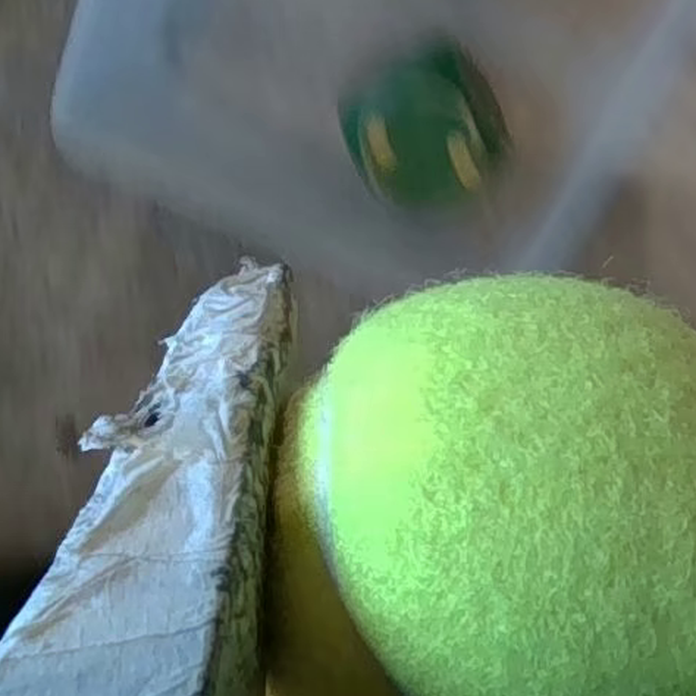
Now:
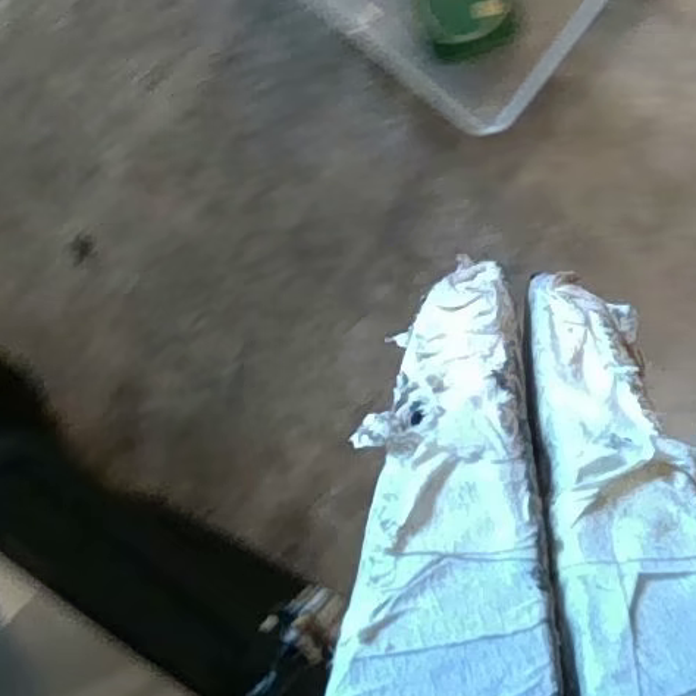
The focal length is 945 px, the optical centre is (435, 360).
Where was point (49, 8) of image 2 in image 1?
out of view
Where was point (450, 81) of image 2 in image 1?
[426, 207]
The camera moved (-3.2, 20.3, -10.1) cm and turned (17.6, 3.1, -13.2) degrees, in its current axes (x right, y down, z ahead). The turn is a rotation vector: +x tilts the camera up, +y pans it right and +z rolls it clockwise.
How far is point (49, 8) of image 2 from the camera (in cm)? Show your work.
Same point in image 1: out of view, so can't triangulate
Depth: about 53.5 cm
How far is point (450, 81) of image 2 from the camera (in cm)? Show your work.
Same point in image 1: (426, 207)
Lens distortion: small
With the camera's turn undone = (426, 207) rotated by (-17.6, -3.1, 13.2) degrees = (377, 493)
Parallax in y = 493 - 81 = 412 px
Pixels from centre = 493 - 360 = 133 px
Depth = (focal length * move down - pixels from centre * move ahead) / parallax = (945 * 20.3 - 133 * (-10.1)) / 412 = (19183.5 - (-1343.3)) / 412 = 20526.8 / 412 = 49.8 cm
